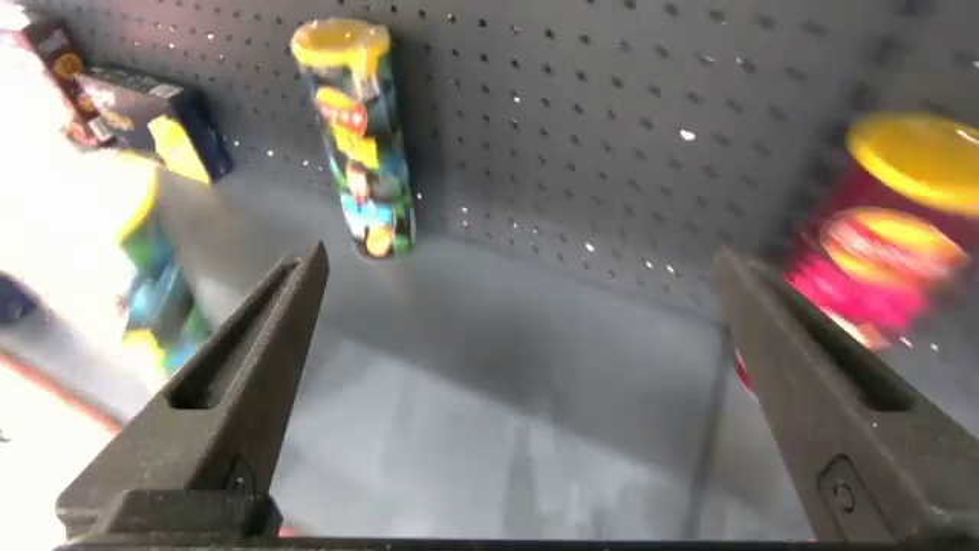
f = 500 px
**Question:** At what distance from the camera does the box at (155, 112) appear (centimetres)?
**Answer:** 55.7 centimeters

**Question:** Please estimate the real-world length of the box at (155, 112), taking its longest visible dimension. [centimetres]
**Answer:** 19.8 centimeters

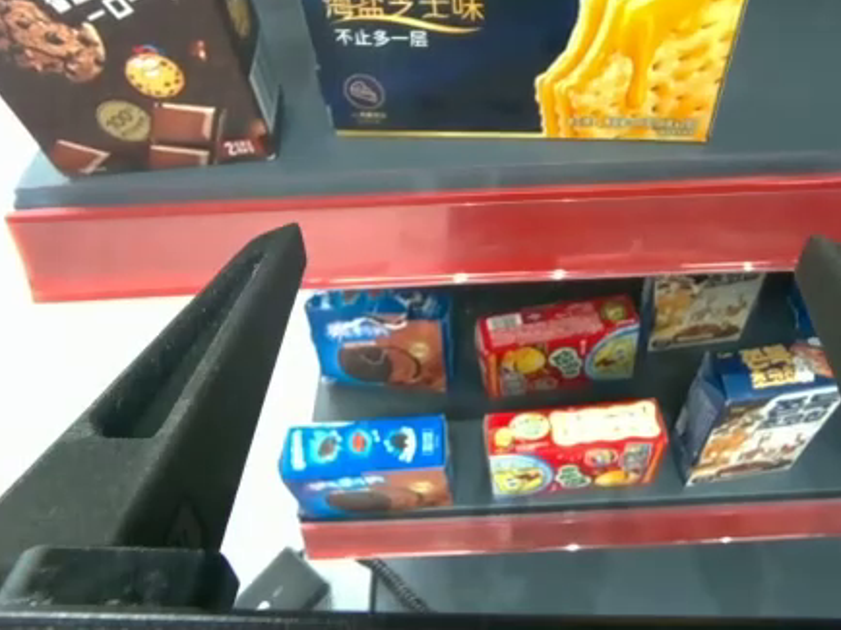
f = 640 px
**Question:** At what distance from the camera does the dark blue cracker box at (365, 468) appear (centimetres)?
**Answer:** 52.6 centimeters

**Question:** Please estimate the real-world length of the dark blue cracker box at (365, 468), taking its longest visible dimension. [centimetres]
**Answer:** 13.7 centimeters

